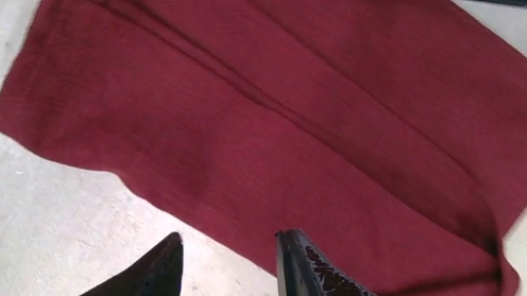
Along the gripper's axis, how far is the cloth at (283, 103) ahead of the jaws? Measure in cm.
8.0 centimeters
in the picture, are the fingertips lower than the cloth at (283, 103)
yes
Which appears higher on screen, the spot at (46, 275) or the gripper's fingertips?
the gripper's fingertips
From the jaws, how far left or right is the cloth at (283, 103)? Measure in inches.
0.7 inches to the right
